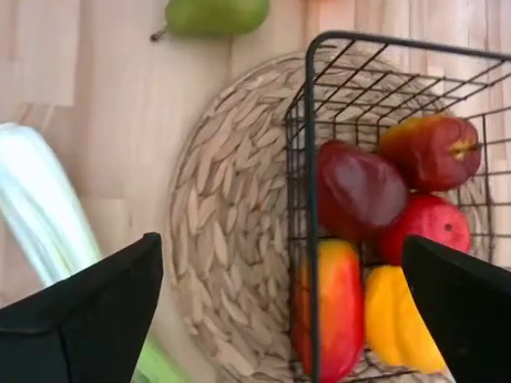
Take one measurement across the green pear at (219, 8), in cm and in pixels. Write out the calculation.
Physical size: about 8.9 cm
Edges: (166, 12), (269, 5)
Size in the image = sqrt((269 - 166)^2 + (12 - 5)^2) = 103 px
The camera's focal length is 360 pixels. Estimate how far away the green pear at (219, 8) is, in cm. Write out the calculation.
Distance from the camera = focal length * physical size / size in the image = 360 * 8.9 / 103 = 31.1 cm
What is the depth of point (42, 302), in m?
0.064
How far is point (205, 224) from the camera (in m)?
0.324
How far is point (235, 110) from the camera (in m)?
0.337
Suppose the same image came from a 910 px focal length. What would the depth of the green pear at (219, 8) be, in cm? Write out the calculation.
Distance from the camera = focal length * physical size / size in the image = 910 * 8.9 / 103 = 78.6 cm
